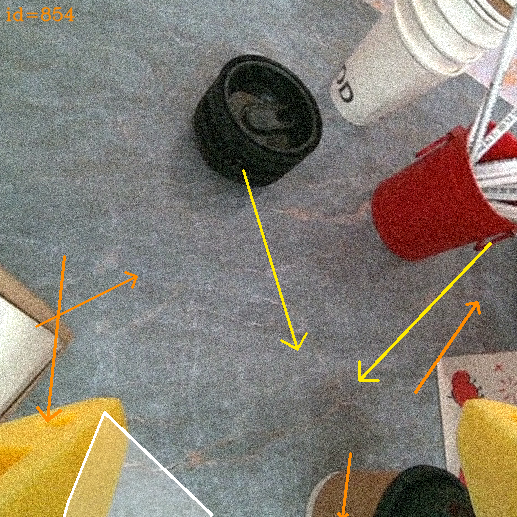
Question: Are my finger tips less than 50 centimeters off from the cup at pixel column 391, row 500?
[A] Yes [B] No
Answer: [A] Yes

